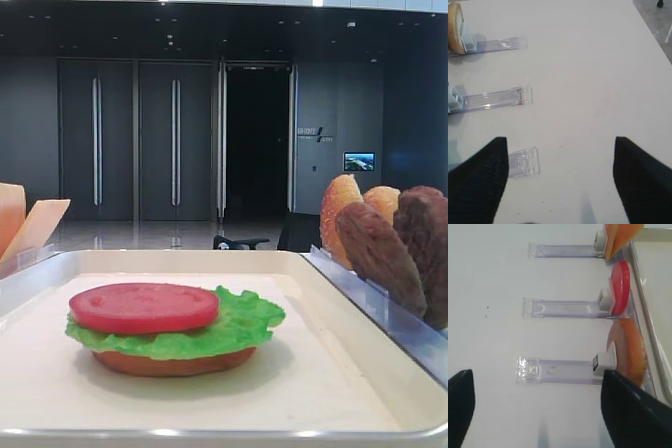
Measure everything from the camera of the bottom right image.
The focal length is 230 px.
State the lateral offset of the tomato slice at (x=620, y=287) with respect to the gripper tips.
right: 12.2 centimetres

